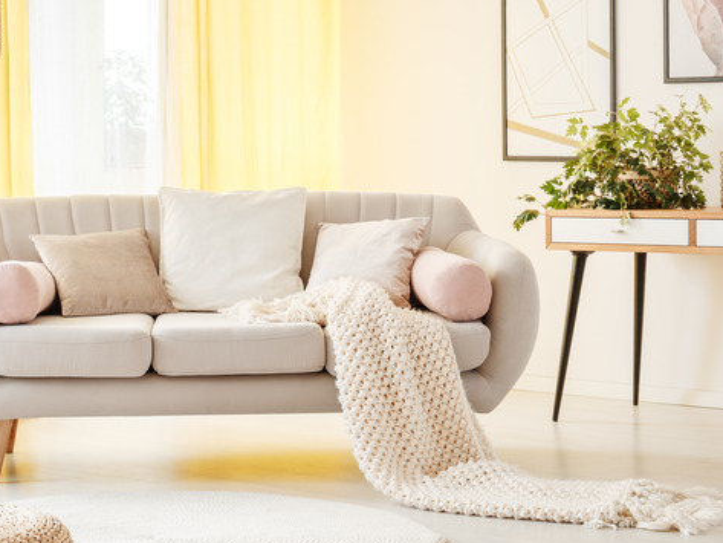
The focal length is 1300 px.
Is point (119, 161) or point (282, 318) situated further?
point (119, 161)

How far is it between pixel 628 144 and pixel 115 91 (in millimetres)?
1934

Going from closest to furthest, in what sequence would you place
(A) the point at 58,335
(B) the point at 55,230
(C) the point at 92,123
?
(A) the point at 58,335
(B) the point at 55,230
(C) the point at 92,123

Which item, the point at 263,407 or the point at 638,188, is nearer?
the point at 263,407

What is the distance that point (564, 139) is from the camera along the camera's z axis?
5082 mm

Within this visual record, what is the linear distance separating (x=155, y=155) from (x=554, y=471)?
7.04 ft

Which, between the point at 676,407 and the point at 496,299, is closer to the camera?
the point at 496,299

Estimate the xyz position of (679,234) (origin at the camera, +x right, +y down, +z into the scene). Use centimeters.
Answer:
(103, -12, 423)

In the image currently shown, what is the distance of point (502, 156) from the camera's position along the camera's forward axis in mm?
5267

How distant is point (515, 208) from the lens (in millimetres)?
5218

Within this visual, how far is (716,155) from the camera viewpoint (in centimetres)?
476

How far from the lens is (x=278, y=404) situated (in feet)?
11.5

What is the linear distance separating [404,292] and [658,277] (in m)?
1.52

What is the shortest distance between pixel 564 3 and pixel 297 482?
7.86 feet

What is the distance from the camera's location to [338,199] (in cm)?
425

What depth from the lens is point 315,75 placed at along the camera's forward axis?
5644 mm

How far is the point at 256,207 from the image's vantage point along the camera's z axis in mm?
4077

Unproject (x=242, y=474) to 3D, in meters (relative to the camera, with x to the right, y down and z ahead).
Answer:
(-0.34, 0.58, 3.69)

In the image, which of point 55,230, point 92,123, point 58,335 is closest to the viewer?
point 58,335

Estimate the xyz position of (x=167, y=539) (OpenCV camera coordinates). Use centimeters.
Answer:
(-44, 61, 295)

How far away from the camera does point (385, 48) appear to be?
18.3 feet

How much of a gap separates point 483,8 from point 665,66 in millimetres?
834

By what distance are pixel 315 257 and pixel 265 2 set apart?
1.77 meters
